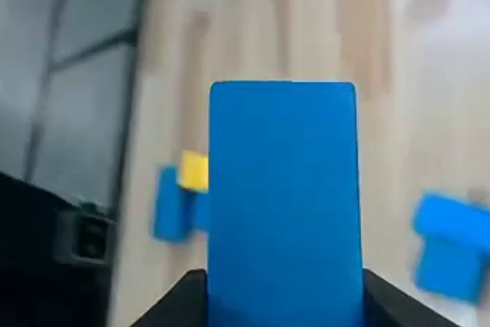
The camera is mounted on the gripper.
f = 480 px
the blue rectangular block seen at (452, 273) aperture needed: 1.4 inches.
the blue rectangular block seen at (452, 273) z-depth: 10.2 inches.
